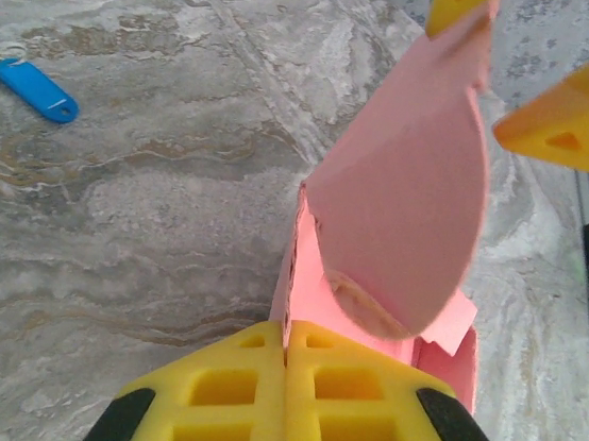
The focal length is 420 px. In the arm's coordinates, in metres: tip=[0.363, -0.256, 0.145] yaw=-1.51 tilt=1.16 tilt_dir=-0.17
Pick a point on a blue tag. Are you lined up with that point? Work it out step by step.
Blue tag: pixel (22, 78)
Going straight down, the gripper lands at: (150, 425)
Error right in the picture ≈ -0.108 m
Error up in the picture ≈ 0.164 m
Picture right, in the arm's axes = (cos(yaw), sin(yaw)) = (cos(-1.51), sin(-1.51)) = (0.061, -0.998)
Picture up, in the arm's axes = (-sin(yaw), cos(yaw)) = (0.998, 0.061)
Move = error right · picture right + error up · picture up = -0.108 · (0.061, -0.998) + 0.164 · (0.998, 0.061) = (0.157, 0.118) m
Target = tip + move = (0.363, -0.256) + (0.157, 0.118) = (0.520, -0.138) m
Distance to move = √(0.157² + 0.118²) = 0.196 m
Lined up (within 0.02 m)? 0.196 ≥ 0.02, so no
